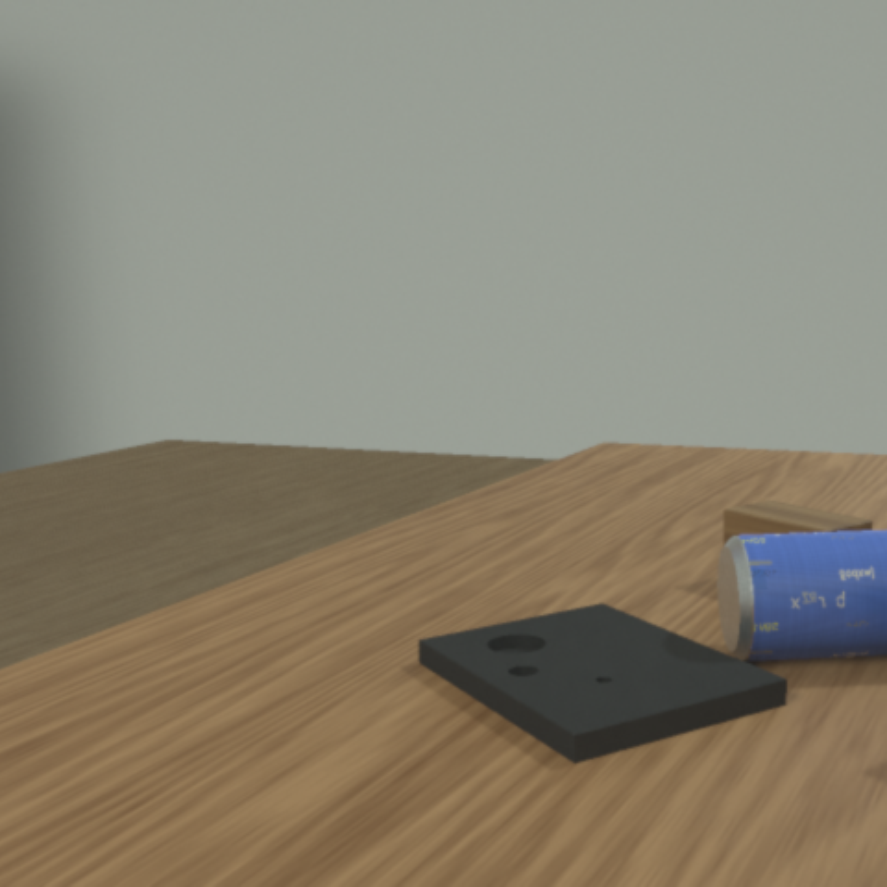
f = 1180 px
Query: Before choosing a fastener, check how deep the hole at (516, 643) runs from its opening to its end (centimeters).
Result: 0.6 centimeters
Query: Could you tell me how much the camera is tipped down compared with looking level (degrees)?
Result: 8°
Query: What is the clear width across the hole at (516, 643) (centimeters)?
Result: 2.5 centimeters
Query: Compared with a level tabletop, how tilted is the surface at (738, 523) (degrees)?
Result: 89°
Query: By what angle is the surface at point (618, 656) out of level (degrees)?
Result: 0°
